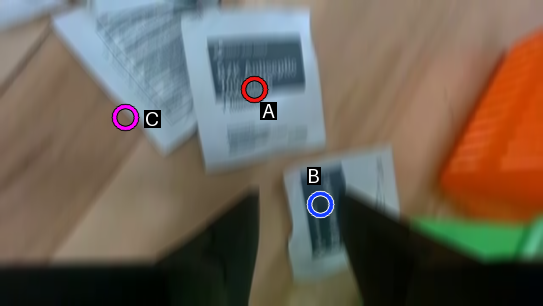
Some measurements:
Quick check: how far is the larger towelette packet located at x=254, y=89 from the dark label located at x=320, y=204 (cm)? 5.6 cm
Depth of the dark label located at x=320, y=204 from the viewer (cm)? 12.0 cm
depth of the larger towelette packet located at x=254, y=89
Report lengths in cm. 10.9 cm
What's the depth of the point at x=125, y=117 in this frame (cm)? 9.8 cm
